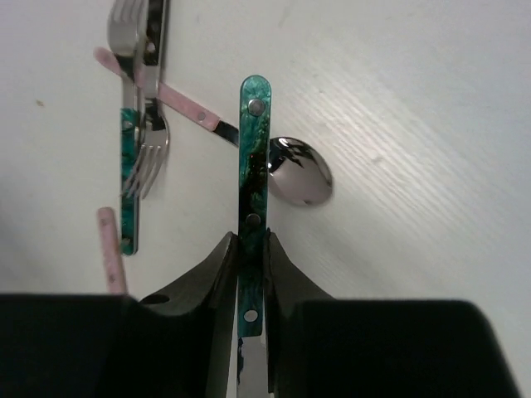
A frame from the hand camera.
Not the length, the width: how wide is the teal marbled handle at [255, 93] in centimeters? No need to be exact. Just the number.
1
What is the longest dimension of the teal marbled handle at [255, 93] in centimeters? No need to be exact. Just the number.
11
Estimate the distance that separates the teal-handled fork at [128, 18] and the spoon at [299, 178]. [centimeters] No need to be exact. Just the number.
18
Is the teal-handled fork at [128, 18] nearer to the camera than the teal marbled handle at [255, 93], or the other way round?
teal marbled handle
What's the camera depth reading for the spoon at [299, 178] in centimeters? No need to be exact. Just the number.
22
